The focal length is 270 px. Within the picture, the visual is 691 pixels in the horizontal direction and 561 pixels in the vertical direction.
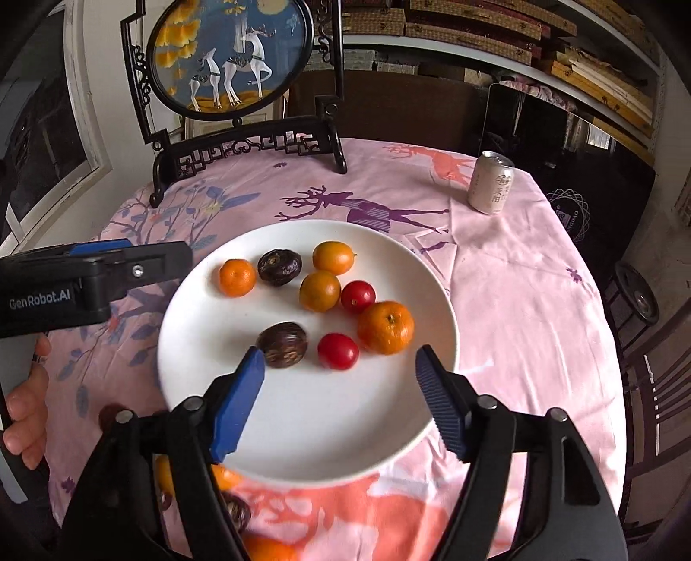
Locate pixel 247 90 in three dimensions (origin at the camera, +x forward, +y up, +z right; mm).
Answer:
(364, 343, -169)

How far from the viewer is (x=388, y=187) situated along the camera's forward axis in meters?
0.409

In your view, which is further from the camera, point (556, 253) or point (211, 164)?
point (211, 164)

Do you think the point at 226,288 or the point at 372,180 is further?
the point at 372,180

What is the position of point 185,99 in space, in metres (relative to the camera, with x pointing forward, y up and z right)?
(0.337, 0.332, -0.285)

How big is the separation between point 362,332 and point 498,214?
32.0 cm

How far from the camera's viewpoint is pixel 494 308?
24.5 centimetres

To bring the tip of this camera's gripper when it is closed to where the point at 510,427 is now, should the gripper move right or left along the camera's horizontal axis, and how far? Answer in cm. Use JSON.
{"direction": "right", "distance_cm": 4.9}

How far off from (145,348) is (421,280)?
0.959 ft

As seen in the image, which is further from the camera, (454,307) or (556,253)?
(556,253)

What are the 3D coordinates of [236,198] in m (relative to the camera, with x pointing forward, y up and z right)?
(0.387, 0.133, -0.168)

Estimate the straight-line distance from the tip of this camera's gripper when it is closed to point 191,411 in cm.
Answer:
7.9

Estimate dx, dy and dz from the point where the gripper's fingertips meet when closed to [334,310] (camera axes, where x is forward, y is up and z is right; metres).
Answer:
(0.117, 0.010, -0.008)

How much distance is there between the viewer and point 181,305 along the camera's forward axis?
22.0cm

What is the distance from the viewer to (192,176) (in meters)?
0.466

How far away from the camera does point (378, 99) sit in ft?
2.940

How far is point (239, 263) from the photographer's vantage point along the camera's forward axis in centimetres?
24.4

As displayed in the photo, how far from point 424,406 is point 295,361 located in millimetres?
101

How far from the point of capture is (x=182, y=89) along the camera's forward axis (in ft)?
1.047

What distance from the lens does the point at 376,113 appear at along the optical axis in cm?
93.6

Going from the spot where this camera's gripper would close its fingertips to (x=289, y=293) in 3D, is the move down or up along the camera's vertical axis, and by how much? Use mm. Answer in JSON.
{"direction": "up", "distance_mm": 25}

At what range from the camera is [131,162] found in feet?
3.094

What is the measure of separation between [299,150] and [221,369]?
432 mm

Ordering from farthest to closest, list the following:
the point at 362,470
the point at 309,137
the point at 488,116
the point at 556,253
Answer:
the point at 488,116
the point at 309,137
the point at 556,253
the point at 362,470

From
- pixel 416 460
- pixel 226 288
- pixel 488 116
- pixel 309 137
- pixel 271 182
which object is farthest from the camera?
pixel 488 116

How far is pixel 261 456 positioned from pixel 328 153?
51.4cm

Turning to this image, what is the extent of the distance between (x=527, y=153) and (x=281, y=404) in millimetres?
1142
